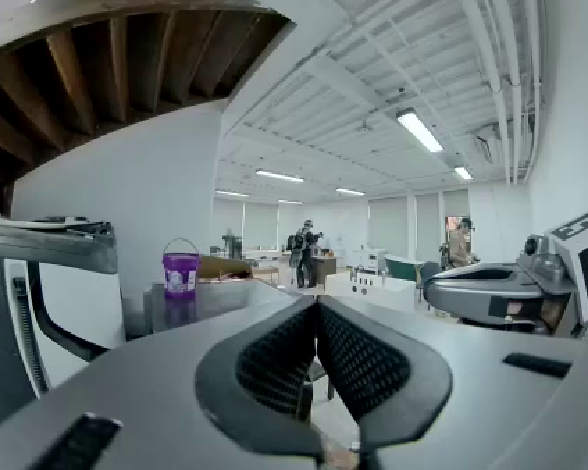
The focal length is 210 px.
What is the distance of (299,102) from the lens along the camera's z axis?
2.117m

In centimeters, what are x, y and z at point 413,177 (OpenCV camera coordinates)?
(300.4, -136.1, 462.0)

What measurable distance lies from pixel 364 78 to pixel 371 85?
5.44 inches

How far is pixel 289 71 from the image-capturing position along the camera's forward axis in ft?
4.409

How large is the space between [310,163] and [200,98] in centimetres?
276.6

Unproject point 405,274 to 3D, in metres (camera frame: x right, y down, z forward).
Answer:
(2.677, 1.054, 4.798)

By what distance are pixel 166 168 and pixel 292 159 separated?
2726 mm

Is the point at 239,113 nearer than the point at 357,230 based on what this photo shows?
Yes

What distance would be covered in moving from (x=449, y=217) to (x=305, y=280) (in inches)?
157.11

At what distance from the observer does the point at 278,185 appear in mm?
5561

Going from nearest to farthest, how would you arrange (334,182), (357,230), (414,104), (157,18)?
1. (157,18)
2. (414,104)
3. (334,182)
4. (357,230)

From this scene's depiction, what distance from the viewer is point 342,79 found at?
1.488m

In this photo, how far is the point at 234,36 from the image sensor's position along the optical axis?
0.998 metres

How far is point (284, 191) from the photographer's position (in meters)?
5.813

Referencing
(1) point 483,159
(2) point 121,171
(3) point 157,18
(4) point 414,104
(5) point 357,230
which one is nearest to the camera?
(3) point 157,18

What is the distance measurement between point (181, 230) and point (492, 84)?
2912 mm

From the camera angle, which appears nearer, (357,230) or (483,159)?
(483,159)

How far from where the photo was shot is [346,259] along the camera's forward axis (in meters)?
6.398

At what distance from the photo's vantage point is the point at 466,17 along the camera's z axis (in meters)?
0.663

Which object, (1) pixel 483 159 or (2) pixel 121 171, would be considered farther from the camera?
(1) pixel 483 159

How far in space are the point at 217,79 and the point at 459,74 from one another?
228.4 centimetres

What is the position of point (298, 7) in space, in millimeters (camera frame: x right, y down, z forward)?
(-7, -1249, 748)

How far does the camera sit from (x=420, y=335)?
0.064 m
